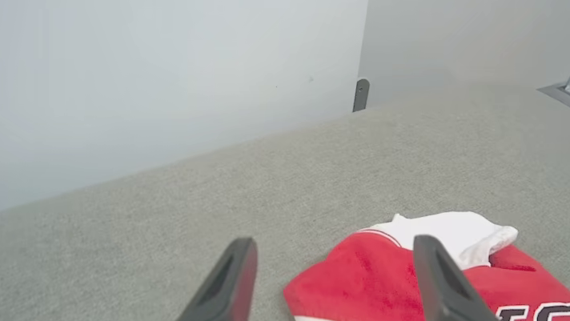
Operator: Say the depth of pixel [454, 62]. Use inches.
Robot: Estimated at 37.7 inches.
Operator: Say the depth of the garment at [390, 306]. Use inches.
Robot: Estimated at 9.3 inches.
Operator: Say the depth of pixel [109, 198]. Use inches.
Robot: Estimated at 15.4 inches.
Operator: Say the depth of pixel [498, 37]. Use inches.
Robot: Estimated at 38.2 inches.
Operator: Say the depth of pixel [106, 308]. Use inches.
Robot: Estimated at 11.3 inches.
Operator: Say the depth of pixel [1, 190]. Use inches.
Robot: Estimated at 22.1 inches.
